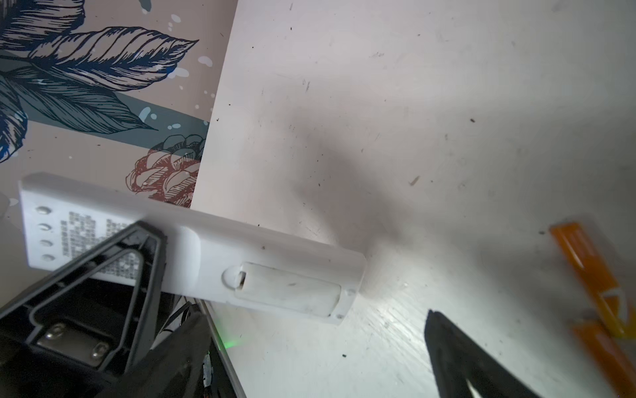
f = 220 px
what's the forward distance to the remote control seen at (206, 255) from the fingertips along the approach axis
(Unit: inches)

1.3 in

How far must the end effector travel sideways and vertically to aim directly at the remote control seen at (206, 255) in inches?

left 2.3 in, then up 0.3 in

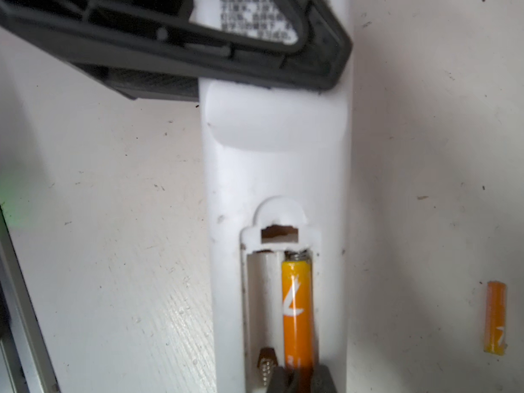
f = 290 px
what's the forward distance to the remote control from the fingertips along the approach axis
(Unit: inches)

1.0 in

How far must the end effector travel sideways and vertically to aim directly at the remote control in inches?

left 0.3 in, then up 2.5 in

